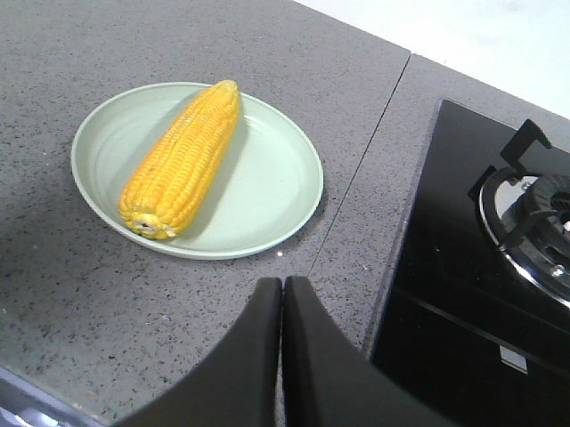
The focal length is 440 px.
Along the viewing direction, how far away is the surface at x=249, y=396 in cm? Roughly is fine. Answer in JSON.

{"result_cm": 6}

Along the viewing direction, how far away is the surface at x=136, y=360 in cm? Roughly is fine. Answer in JSON.

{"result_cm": 25}

Along the viewing direction, how far away is the surface at x=228, y=20 in cm? Roughly is fine. Answer in JSON.

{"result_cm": 54}

Along the viewing direction, how far away is the surface at x=207, y=334 in cm? Roughly is fine. Answer in JSON.

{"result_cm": 27}

Along the viewing direction, how far away is the surface at x=421, y=224 in cm? Roughly is fine. Answer in JSON.

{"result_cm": 38}

Along the viewing direction, how far away is the surface at x=320, y=36 in cm? Roughly is fine. Answer in JSON.

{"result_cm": 58}

Estimate the true distance between the surface at x=421, y=224 and the surface at x=207, y=334. Use cm. Roughly is fine. Answer in JSON.

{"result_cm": 21}

